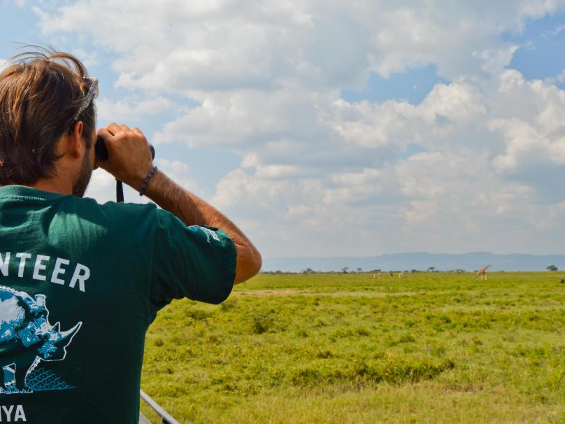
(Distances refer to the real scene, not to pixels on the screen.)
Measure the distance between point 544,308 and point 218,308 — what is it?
43.0 feet

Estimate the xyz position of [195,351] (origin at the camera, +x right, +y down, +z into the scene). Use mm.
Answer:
(-2147, 3438, 14984)

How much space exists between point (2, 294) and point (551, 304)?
1170 inches

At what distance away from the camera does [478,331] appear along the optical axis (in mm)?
18487

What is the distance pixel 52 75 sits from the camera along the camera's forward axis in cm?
126

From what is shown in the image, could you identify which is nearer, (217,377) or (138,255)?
(138,255)

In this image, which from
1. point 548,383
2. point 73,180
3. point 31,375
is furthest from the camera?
point 548,383

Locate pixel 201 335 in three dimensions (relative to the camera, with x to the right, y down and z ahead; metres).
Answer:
(-2.32, 3.54, 17.44)

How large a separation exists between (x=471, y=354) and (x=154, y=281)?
1407cm

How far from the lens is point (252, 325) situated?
18.7 m

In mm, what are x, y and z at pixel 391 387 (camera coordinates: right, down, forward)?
(1995, 3206, 11342)

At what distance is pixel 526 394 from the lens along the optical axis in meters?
10.7

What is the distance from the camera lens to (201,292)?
50.9 inches

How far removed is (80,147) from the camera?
1.31 metres

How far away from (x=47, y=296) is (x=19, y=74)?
0.49 metres

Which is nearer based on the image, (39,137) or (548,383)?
(39,137)

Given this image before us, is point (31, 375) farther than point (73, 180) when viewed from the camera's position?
No

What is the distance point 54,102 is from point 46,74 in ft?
0.21

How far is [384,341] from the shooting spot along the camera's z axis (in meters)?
16.4

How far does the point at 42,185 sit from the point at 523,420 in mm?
9532

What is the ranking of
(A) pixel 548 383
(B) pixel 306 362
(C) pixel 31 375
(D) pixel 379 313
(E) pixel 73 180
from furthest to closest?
(D) pixel 379 313
(B) pixel 306 362
(A) pixel 548 383
(E) pixel 73 180
(C) pixel 31 375

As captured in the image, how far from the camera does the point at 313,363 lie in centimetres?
1282

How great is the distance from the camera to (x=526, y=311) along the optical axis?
2306cm
